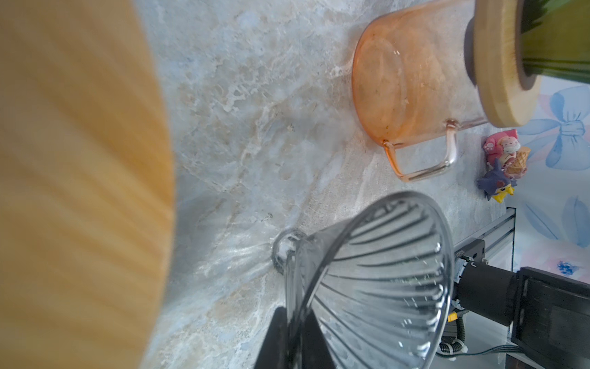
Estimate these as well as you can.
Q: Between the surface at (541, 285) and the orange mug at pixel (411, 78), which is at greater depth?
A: the surface at (541, 285)
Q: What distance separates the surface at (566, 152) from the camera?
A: 0.439 metres
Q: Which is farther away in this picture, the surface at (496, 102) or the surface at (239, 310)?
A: the surface at (239, 310)
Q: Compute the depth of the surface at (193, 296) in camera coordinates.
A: 0.135 metres
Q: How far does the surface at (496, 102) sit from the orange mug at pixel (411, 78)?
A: 0.049 metres
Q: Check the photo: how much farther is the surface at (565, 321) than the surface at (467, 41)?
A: 0.090 metres
